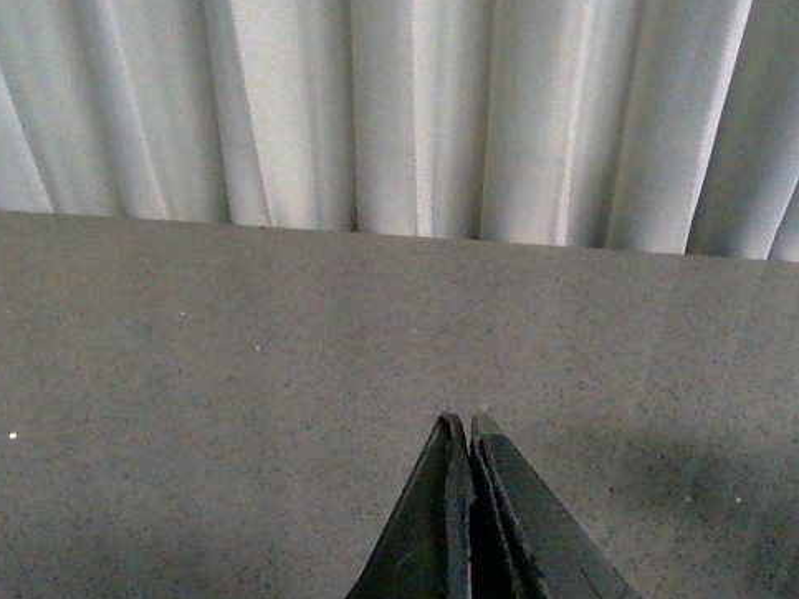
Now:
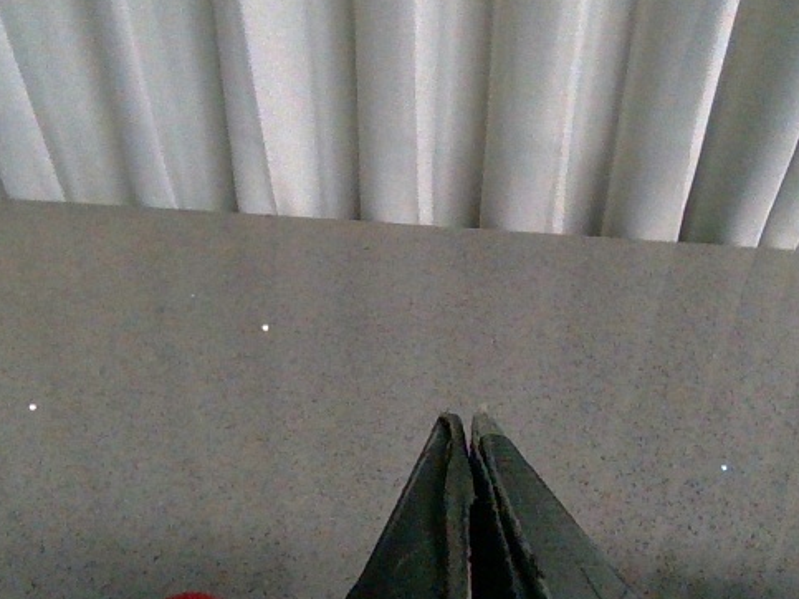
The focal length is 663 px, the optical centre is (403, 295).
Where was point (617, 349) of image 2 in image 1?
[624, 370]
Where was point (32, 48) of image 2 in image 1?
[16, 55]
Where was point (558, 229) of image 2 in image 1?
[561, 241]
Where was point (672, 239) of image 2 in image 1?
[679, 251]
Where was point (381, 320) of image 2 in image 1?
[378, 339]
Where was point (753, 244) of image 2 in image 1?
[762, 256]
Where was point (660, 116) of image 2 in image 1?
[668, 125]
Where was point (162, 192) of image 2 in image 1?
[153, 203]
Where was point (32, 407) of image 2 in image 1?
[12, 435]
